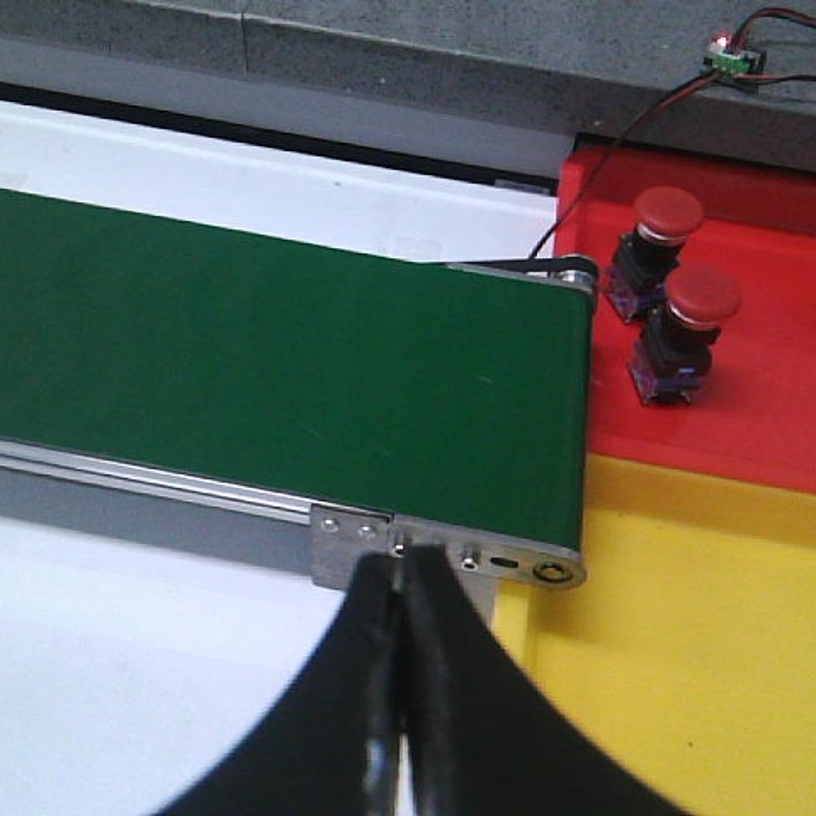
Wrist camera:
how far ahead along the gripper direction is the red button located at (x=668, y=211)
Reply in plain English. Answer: The along-axis distance from the fingertips to the red button located at (x=668, y=211) works out to 366 millimetres.
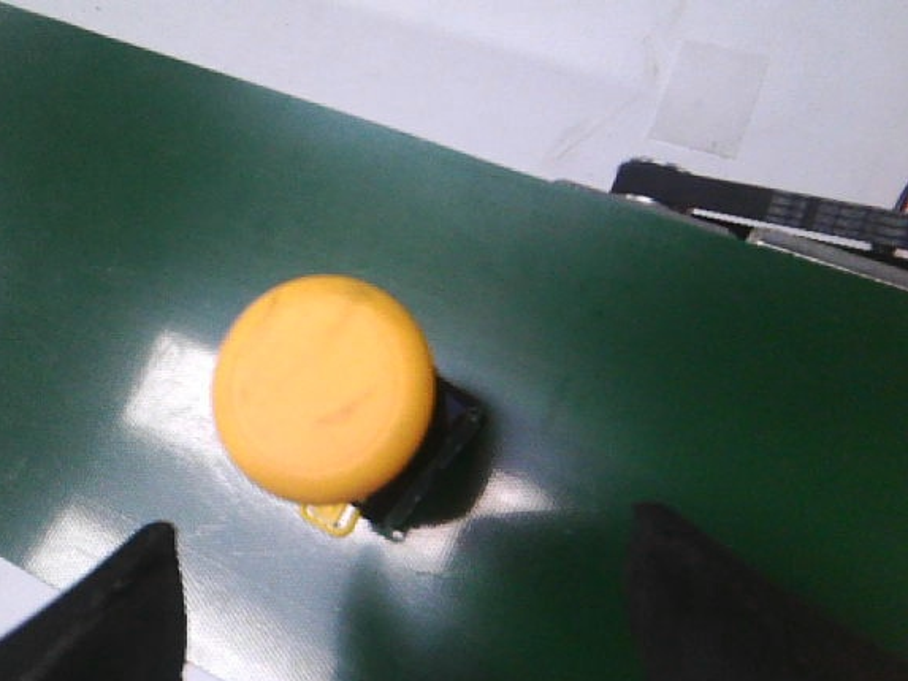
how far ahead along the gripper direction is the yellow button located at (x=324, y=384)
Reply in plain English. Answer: The along-axis distance from the fingertips to the yellow button located at (x=324, y=384) works out to 20 millimetres.
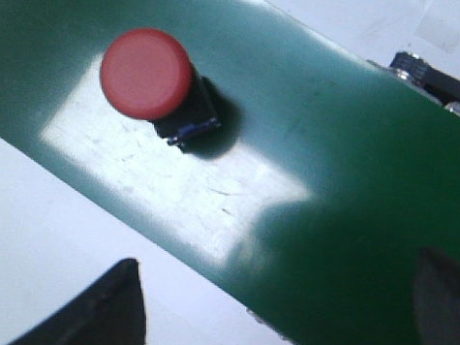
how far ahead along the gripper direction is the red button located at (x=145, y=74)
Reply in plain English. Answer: The along-axis distance from the fingertips to the red button located at (x=145, y=74) works out to 77 millimetres.
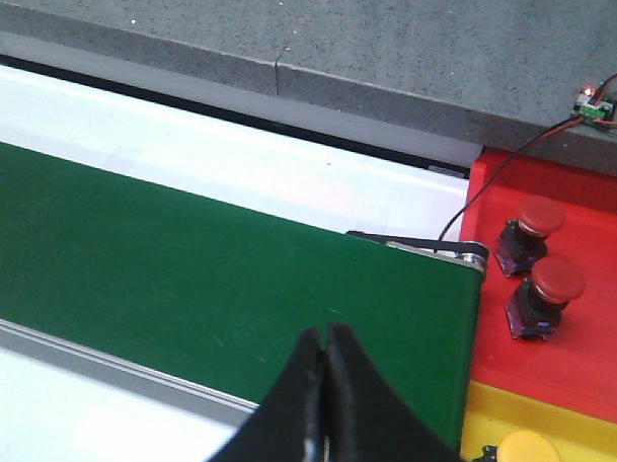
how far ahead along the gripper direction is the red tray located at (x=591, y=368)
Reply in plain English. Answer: The along-axis distance from the fingertips to the red tray located at (x=591, y=368) works out to 245 millimetres.
